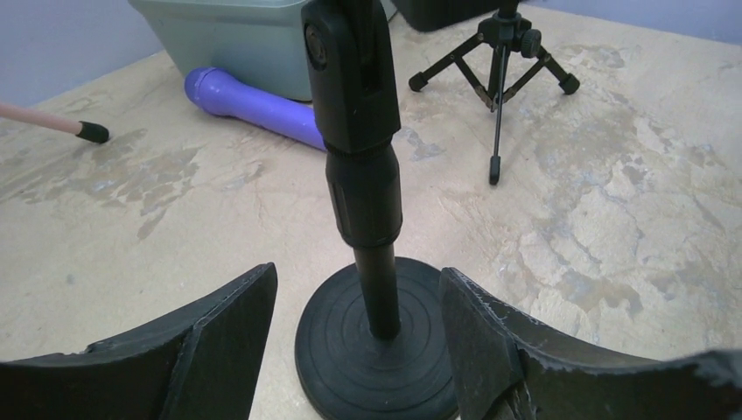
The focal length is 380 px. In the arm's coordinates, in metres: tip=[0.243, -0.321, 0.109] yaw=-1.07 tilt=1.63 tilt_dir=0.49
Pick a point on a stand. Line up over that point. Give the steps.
Stand: at (372, 353)
Going straight down, the gripper lands at: (357, 274)
Offset right in the image ≈ -0.003 m
Offset up in the image ≈ 0.004 m
Image right, in the arm's axes = (cos(yaw), sin(yaw)) = (cos(-1.07), sin(-1.07)) = (0.480, -0.877)
Image up, in the arm's axes = (-sin(yaw), cos(yaw)) = (0.877, 0.480)
Move = offset right × image right + offset up × image up = -0.003 × (0.480, -0.877) + 0.004 × (0.877, 0.480) = (0.002, 0.005) m
New position = tip + move = (0.243, -0.321) + (0.002, 0.005) = (0.245, -0.316) m
Distance to move = √(0.002² + 0.005²) = 0.005 m
Lined up before moving (within 0.02 m)? 0.005 < 0.02, so yes
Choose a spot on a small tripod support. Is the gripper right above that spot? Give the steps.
Small tripod support: at (506, 31)
Going straight down, the gripper lands at: (357, 274)
Offset right in the image ≈ 0.111 m
Offset up in the image ≈ 0.221 m
Image right, in the arm's axes = (cos(yaw), sin(yaw)) = (cos(-1.07), sin(-1.07)) = (0.480, -0.877)
Image up, in the arm's axes = (-sin(yaw), cos(yaw)) = (0.877, 0.480)
Move = offset right × image right + offset up × image up = 0.111 × (0.480, -0.877) + 0.221 × (0.877, 0.480) = (0.247, 0.009) m
New position = tip + move = (0.243, -0.321) + (0.247, 0.009) = (0.490, -0.312) m
Distance to move = √(0.247² + 0.009²) = 0.247 m
Lined up (within 0.02 m)? 0.247 ≥ 0.02, so no
